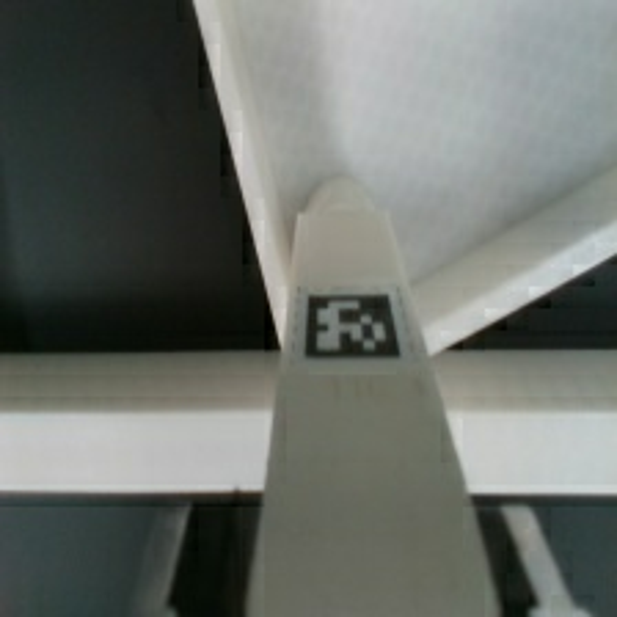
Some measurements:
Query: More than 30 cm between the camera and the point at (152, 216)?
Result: Nope
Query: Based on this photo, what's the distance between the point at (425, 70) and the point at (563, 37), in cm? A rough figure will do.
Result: 5 cm
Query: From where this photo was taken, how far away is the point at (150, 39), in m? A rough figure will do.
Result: 0.17 m
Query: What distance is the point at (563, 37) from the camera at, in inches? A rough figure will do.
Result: 6 in
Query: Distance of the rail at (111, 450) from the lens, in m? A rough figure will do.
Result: 0.17 m
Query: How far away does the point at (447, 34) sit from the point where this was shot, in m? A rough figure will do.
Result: 0.16 m
